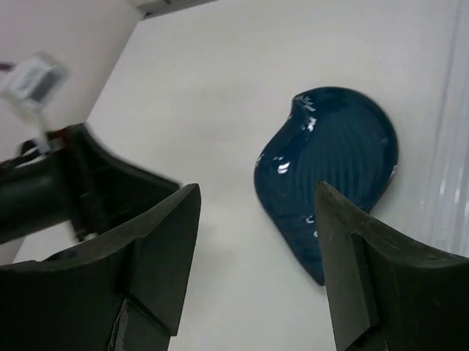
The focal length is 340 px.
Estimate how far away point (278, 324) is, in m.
0.337
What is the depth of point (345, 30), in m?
0.466
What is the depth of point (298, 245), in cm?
33.5
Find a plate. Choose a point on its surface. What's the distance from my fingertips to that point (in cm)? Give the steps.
Where the fingertips would meet: at (257, 190), depth ≈ 14.9 cm
Plate: at (337, 162), depth ≈ 35.8 cm
Forward = object depth - fingertip depth = 35.8 - 14.9 = 20.9 cm
Right of the fingertips ≈ 7.7 cm
Down from the fingertips ≈ -0.2 cm
Straight-line distance = sqrt(forward^2 + right^2 + down^2) = sqrt(20.9^2 + 7.7^2 + (-0.2)^2) = 22.3 cm
